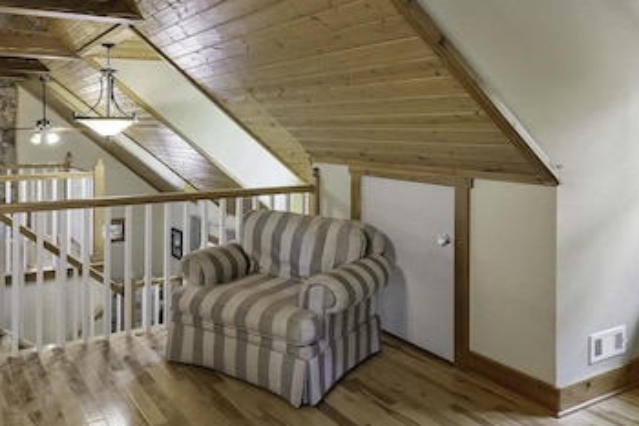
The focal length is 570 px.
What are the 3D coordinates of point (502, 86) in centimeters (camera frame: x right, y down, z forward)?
(75, -53, 255)

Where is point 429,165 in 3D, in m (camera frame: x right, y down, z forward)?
(0.60, -0.27, 3.36)

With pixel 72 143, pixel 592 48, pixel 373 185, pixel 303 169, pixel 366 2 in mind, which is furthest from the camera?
pixel 72 143

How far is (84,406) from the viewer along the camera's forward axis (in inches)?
98.6

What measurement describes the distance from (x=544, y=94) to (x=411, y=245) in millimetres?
1204

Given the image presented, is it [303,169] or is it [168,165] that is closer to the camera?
[303,169]

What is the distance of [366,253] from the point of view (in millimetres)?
3289

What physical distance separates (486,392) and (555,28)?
1.75 meters

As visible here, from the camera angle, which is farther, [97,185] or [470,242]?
[97,185]

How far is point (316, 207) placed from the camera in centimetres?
424

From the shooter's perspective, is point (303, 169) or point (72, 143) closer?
point (303, 169)

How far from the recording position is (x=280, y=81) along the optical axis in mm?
3325

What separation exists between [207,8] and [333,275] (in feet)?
4.97

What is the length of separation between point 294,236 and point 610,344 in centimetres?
166

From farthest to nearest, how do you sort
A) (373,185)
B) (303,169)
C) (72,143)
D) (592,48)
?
(72,143), (303,169), (373,185), (592,48)

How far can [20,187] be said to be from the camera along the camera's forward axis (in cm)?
538

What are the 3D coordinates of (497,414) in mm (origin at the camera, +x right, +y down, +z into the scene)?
(793, 920, 2809)

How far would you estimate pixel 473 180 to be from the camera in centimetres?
314

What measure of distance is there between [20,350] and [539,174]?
2.87m

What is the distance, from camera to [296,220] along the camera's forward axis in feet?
11.2

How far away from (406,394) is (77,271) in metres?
3.23

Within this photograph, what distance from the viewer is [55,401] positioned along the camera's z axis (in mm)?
2532

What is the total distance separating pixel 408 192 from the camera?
354 centimetres
